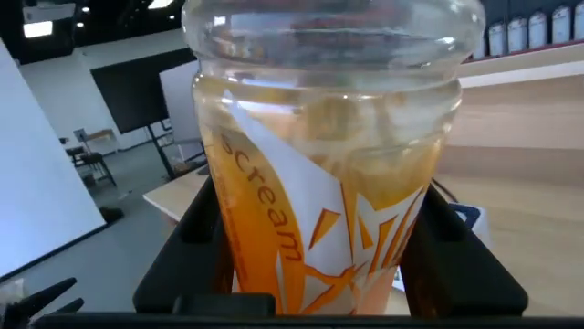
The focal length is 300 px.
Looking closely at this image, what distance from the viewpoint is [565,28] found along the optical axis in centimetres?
158.9

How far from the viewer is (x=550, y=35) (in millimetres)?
1646

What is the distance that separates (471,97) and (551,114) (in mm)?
135

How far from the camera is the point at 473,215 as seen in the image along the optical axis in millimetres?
331

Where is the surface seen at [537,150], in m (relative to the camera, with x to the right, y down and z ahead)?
(0.451, -0.027, 0.542)

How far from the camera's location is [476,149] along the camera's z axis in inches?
24.37

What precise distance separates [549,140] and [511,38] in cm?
157.2

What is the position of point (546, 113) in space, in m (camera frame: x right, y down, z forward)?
(0.460, -0.093, 0.533)

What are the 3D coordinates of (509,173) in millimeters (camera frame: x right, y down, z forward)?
(380, 14, 515)

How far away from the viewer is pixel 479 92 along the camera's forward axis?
596mm

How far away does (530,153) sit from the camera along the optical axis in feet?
1.77

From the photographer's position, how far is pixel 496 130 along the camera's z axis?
24.02 inches

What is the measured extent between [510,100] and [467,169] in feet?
0.51

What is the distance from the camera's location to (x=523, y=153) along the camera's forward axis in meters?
0.55

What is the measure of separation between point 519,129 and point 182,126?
1.06 meters

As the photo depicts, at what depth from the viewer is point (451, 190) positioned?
1.747ft
